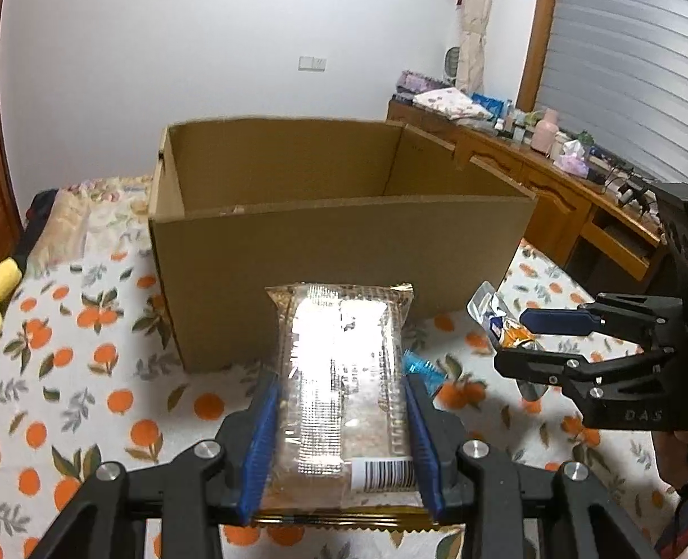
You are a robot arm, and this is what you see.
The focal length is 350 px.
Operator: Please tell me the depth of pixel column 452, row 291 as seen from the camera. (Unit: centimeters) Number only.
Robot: 29.8
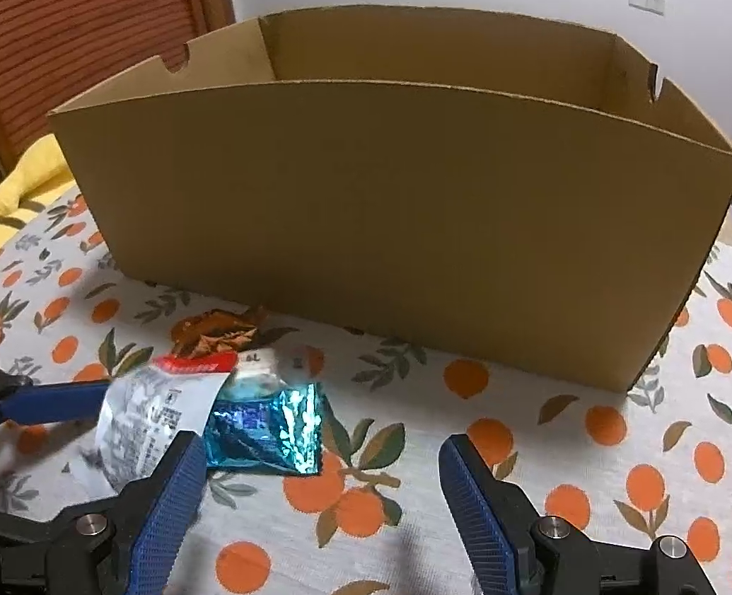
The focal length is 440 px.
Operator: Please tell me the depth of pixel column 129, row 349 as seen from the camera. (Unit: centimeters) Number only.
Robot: 21.1
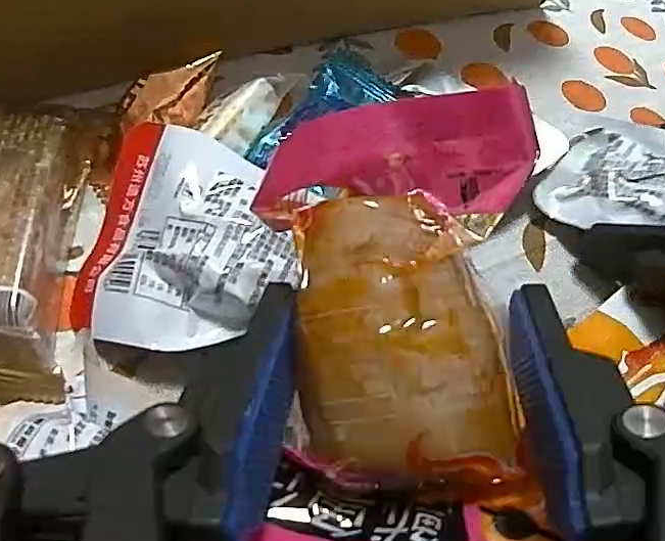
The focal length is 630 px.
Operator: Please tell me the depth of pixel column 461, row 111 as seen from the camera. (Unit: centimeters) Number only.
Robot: 11.9
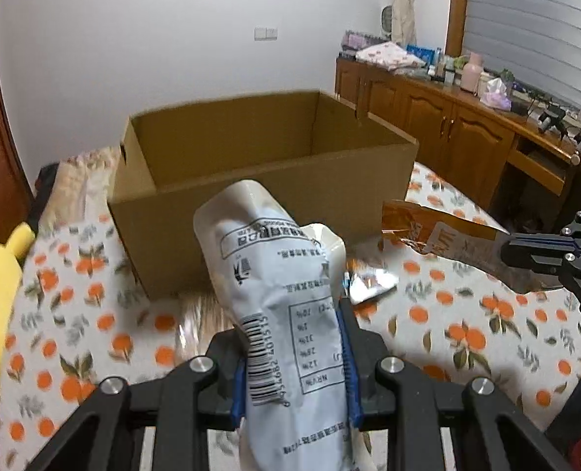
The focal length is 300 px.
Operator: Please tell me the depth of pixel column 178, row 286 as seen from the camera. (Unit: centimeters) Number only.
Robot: 28.2
